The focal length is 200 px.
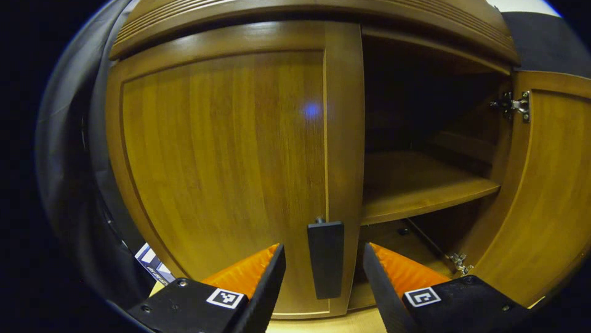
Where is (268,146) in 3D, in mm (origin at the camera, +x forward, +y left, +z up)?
(155, 22, 18)

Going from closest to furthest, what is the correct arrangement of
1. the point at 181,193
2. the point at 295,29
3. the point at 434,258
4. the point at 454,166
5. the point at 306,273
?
the point at 295,29
the point at 181,193
the point at 306,273
the point at 454,166
the point at 434,258

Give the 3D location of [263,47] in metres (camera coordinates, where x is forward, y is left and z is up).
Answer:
(0.122, 0.028, 0.100)

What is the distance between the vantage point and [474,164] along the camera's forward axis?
245 mm

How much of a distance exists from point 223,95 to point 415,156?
1.368ft

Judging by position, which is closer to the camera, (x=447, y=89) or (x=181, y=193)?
(x=181, y=193)

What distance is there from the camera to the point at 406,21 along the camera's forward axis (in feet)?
0.337

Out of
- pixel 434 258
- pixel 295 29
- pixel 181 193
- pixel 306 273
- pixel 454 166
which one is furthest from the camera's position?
pixel 434 258

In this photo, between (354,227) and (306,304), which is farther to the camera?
(306,304)

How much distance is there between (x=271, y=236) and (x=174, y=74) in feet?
0.639

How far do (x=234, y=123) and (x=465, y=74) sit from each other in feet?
1.181

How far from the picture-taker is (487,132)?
201 mm

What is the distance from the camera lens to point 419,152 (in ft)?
1.356

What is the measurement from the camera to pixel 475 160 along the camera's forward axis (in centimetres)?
24.2

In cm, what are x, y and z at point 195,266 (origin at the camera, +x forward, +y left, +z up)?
(21.5, 14.4, -15.6)

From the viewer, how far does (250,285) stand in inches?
3.47

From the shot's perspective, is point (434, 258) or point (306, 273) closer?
point (306, 273)

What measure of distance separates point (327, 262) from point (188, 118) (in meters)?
0.201

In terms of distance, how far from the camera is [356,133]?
150 mm

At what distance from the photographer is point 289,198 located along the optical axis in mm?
173

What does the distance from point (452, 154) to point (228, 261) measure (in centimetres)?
44.0

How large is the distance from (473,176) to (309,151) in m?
0.305

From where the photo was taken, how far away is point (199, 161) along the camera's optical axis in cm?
16.0
